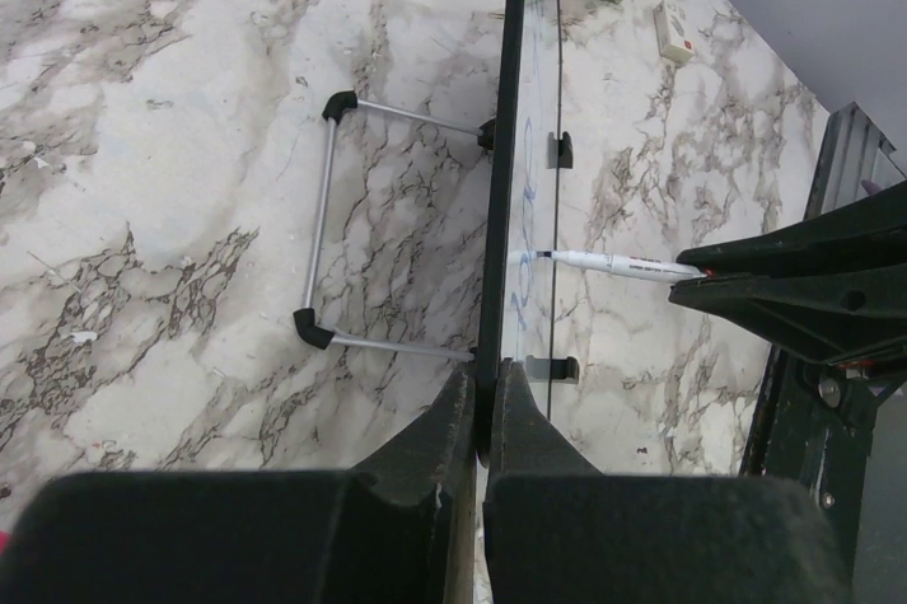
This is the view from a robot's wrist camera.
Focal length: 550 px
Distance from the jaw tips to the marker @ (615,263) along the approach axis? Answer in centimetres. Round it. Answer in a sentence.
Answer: Projected onto the approach axis, the distance from the fingertips to the marker @ (615,263) comes to 10 centimetres.
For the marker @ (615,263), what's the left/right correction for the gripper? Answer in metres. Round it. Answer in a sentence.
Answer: Measured left/right from the fingertips, the marker @ (615,263) sits 0.06 metres right.
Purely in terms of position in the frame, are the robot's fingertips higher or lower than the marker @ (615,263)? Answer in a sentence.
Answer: In the frame, the robot's fingertips appear lower than the marker @ (615,263).
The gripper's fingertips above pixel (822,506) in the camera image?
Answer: Yes.
